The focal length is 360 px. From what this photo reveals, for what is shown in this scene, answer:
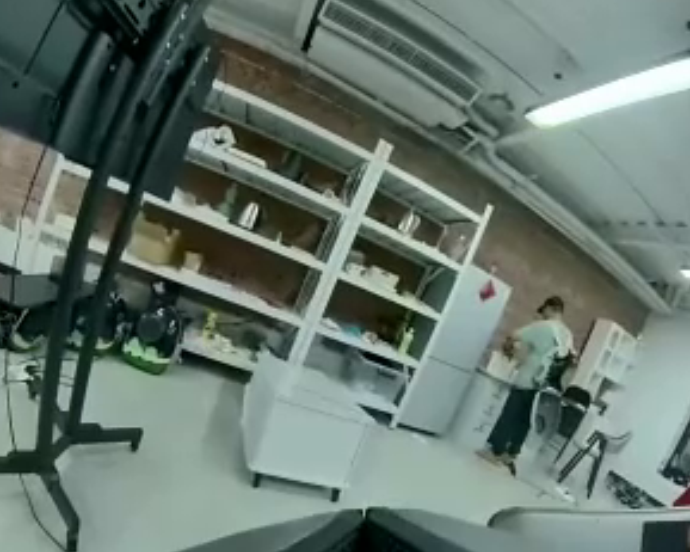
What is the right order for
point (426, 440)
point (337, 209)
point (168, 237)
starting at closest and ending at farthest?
point (168, 237), point (337, 209), point (426, 440)

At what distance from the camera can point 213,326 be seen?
8.668ft

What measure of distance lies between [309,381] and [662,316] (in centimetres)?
560.1

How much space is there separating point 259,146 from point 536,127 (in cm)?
227.0

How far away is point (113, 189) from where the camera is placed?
2.726m

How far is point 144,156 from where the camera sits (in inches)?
41.75

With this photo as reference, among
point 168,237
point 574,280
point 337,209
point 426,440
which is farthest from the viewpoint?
point 574,280

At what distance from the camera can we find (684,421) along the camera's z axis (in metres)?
3.485

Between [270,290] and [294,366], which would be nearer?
[294,366]

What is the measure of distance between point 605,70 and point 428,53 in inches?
47.53

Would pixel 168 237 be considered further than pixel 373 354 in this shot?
No

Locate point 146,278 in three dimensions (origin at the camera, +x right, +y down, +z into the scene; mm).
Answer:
(-1553, -14, 2675)

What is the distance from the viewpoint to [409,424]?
292.7 centimetres

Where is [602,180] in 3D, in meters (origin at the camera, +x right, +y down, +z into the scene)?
(2.576, -1.047, 3.193)

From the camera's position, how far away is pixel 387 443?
249.5 cm

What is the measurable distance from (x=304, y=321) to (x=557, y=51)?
255.2cm

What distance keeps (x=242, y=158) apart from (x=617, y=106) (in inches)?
90.44

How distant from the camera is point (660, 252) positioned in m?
3.749

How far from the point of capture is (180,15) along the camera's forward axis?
858 millimetres

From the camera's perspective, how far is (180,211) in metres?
2.294

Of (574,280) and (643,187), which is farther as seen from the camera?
(574,280)

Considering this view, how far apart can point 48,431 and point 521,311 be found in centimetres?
424.4

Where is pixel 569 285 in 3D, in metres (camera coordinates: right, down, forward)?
(2.813, 0.053, 4.111)
